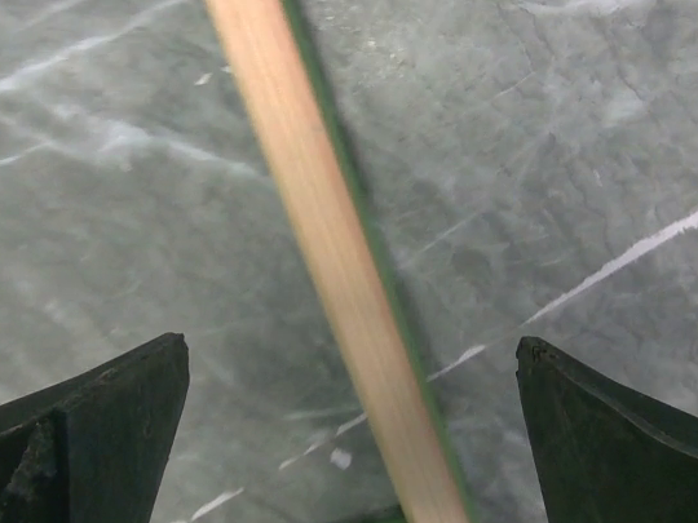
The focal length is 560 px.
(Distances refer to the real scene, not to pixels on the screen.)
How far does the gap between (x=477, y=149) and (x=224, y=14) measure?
73 millimetres

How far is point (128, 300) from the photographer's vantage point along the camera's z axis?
180 mm

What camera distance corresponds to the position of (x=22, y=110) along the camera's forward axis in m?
0.169

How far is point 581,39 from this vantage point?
0.145 metres

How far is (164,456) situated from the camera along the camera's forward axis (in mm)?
136

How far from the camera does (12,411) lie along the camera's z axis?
9.3 centimetres

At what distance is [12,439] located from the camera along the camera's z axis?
80 millimetres

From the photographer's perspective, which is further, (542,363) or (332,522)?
(332,522)

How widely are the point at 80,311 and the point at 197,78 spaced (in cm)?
8.4

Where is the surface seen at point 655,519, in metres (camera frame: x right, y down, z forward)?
(0.042, 0.035, 0.073)

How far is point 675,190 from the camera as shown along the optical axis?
151 millimetres

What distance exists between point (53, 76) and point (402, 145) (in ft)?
0.336

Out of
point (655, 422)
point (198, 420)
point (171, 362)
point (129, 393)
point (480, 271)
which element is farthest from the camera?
point (198, 420)

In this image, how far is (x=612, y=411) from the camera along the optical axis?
8.8cm

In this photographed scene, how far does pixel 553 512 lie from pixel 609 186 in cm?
8.8

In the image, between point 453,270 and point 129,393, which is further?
point 453,270

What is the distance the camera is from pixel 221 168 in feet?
0.544

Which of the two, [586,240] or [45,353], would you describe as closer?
[586,240]

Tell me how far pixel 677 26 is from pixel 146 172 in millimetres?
151

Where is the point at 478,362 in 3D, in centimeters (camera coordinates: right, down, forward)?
(4.0, 3.1, 17.1)

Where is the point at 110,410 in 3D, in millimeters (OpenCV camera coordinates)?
(-45, 28, 107)

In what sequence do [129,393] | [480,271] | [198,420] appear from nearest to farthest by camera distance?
1. [129,393]
2. [480,271]
3. [198,420]

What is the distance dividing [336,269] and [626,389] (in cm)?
7.2
